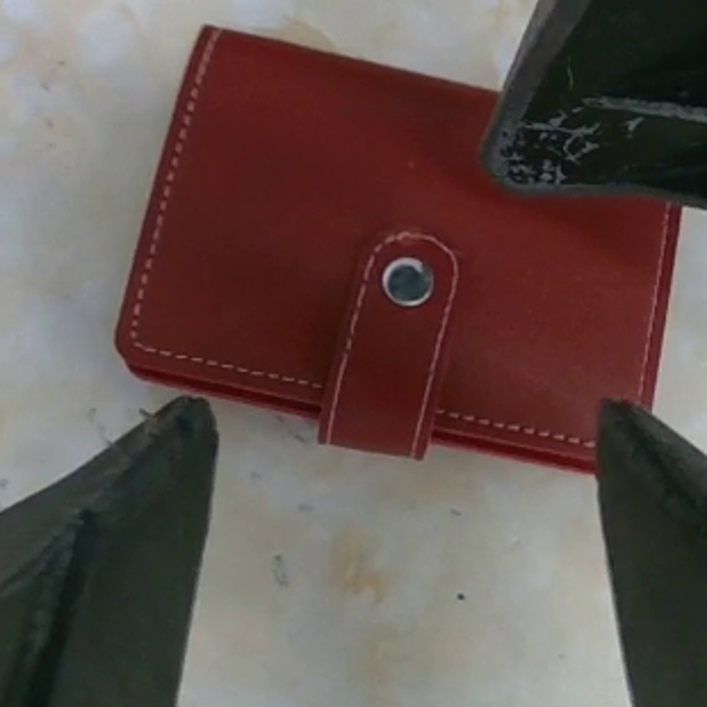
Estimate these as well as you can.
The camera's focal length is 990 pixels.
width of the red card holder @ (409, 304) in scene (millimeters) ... 105
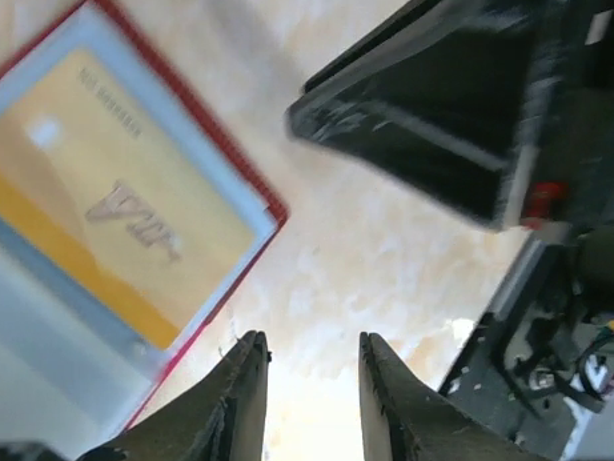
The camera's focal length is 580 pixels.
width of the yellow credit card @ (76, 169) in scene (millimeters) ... 55
